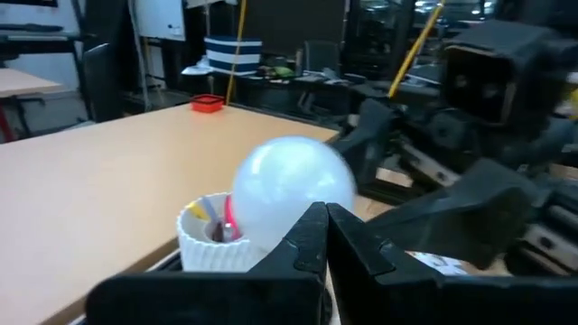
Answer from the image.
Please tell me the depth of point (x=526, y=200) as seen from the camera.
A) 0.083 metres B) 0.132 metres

B) 0.132 metres

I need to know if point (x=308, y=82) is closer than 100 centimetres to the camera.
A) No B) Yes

A) No

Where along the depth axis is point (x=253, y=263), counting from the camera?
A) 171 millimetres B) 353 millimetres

B) 353 millimetres

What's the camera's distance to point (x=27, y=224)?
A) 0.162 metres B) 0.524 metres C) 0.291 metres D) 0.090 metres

B) 0.524 metres

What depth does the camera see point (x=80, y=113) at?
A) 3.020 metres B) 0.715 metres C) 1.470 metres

A) 3.020 metres

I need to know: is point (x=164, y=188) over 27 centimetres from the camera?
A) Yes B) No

A) Yes

